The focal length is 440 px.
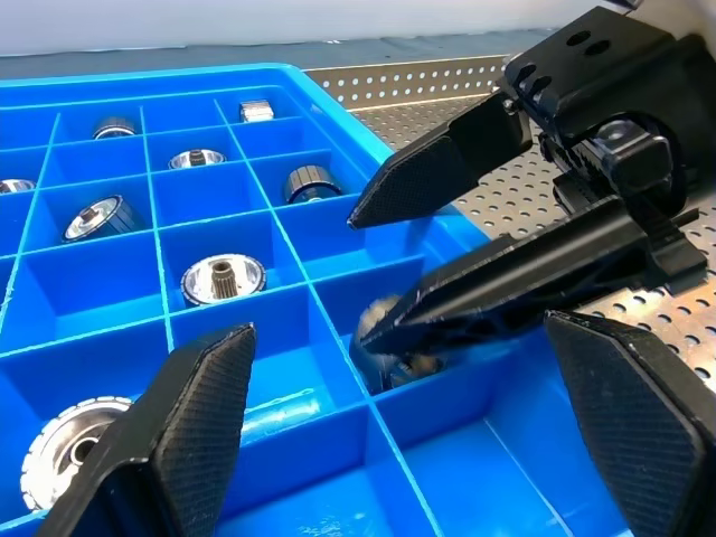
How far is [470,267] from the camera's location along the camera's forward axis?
0.358ft

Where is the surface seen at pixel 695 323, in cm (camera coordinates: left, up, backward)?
(-17.8, -2.8, -23.0)

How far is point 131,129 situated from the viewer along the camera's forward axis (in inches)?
10.99

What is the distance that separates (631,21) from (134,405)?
13.8 cm

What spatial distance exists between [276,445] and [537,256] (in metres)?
0.09

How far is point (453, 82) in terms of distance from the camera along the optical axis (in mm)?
465

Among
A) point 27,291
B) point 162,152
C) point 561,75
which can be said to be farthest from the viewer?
point 162,152

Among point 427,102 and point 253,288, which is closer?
point 253,288

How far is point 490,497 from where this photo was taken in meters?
0.15

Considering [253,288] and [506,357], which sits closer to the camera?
[506,357]

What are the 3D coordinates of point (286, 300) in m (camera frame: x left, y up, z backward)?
(0.027, -0.011, -0.169)

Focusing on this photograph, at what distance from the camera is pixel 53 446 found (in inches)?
4.97

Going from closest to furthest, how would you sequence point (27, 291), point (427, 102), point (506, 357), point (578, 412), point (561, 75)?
point (578, 412) → point (561, 75) → point (506, 357) → point (27, 291) → point (427, 102)

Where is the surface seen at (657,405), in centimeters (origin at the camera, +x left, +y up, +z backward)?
(-4.5, -2.0, -6.6)

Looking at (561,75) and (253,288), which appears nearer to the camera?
(561,75)

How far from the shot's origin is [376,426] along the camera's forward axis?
0.13 m

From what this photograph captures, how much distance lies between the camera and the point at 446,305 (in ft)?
0.37

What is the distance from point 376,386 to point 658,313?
0.571ft

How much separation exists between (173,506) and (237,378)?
0.100ft

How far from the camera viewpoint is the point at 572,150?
0.413 feet

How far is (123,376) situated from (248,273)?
0.06 meters

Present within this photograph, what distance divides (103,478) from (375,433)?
0.285 ft

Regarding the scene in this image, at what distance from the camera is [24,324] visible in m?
0.16
